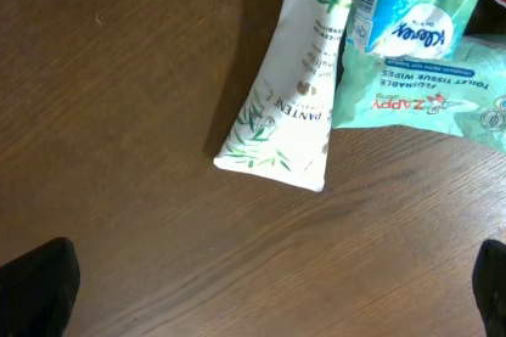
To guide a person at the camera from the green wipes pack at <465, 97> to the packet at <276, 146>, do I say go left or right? left
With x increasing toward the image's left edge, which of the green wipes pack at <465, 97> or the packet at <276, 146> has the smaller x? the green wipes pack
